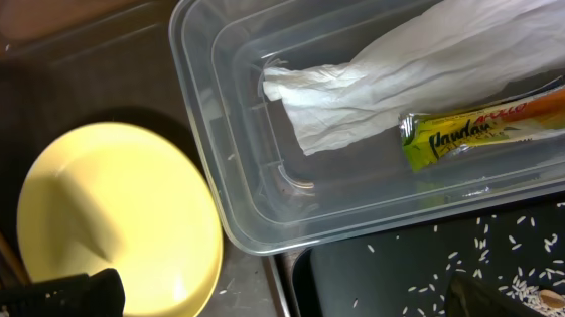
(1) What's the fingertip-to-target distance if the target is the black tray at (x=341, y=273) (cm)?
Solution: 17.9 centimeters
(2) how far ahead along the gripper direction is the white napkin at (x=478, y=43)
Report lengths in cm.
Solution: 15.8 centimeters
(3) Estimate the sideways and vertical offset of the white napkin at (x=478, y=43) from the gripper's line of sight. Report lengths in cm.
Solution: 12.8 centimeters to the right, 6.4 centimeters up
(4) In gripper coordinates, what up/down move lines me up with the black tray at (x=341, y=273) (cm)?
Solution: 10.6 centimeters down
